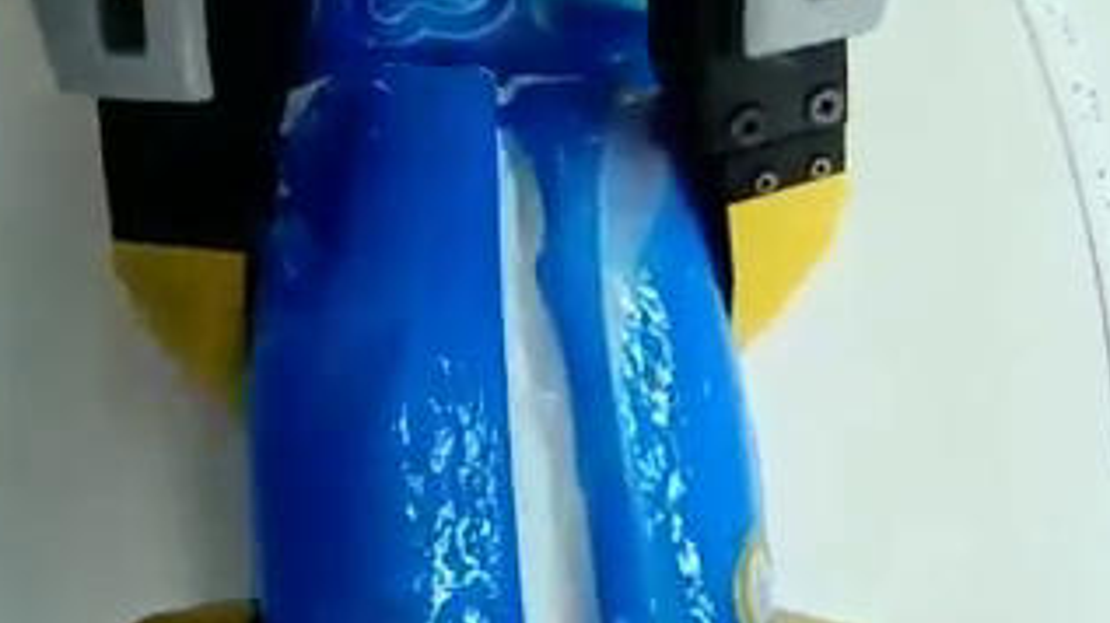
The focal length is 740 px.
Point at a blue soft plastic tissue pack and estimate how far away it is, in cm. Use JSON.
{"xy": [505, 495], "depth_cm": 8.0}
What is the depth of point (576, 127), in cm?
10.8
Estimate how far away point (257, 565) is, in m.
0.083
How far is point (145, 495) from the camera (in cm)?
13.8
